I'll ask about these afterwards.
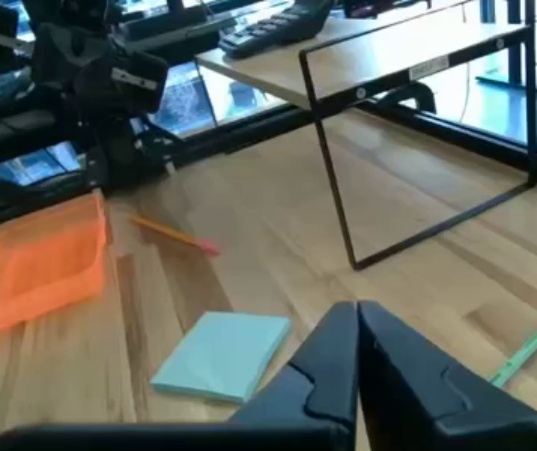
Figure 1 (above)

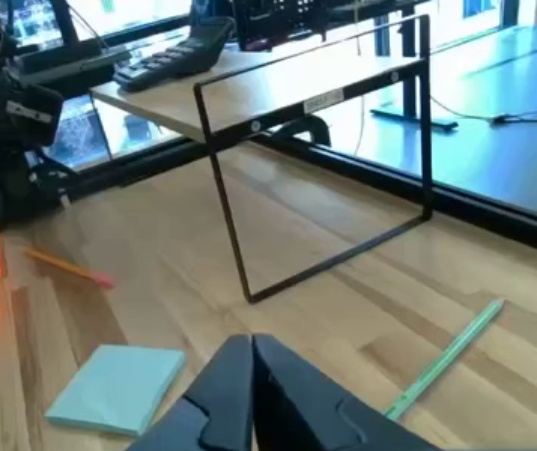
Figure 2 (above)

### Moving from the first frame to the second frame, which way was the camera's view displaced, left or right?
right

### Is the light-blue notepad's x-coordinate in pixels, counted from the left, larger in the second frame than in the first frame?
no

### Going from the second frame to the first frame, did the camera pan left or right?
left

